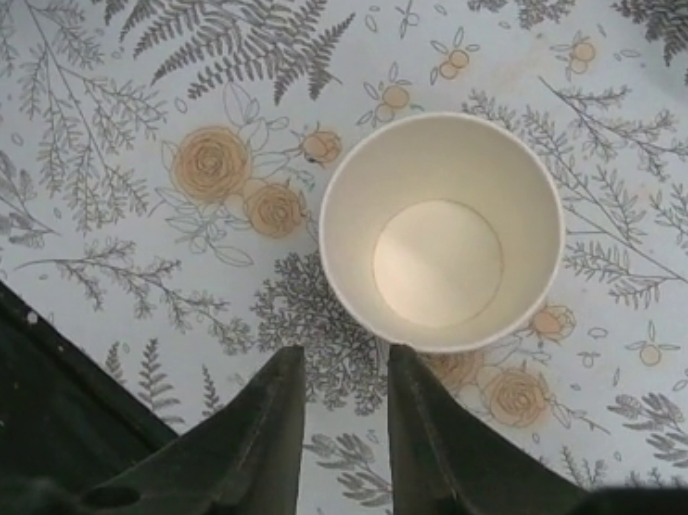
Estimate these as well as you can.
[request] Camera-to-point at (499, 234) range?
[reply] 33.8 cm
[request] Could you estimate how far the point at (123, 317) is from the camera?
[reply] 36.4 cm
[request] Give the depth of the point at (642, 37) relative to the camera.
[reply] 35.4 cm
